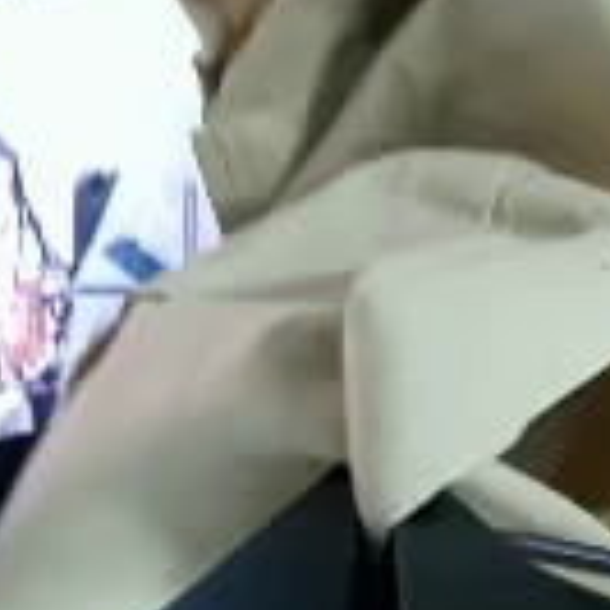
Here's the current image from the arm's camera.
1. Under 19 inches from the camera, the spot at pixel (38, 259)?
yes
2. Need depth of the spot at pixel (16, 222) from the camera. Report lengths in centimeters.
30.5 centimeters
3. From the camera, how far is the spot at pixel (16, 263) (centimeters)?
30.9 centimeters
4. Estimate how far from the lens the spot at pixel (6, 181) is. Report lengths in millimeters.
301 millimeters
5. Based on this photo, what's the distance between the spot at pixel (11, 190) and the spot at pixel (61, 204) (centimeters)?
1.5 centimeters
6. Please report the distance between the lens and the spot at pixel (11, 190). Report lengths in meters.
0.303 meters
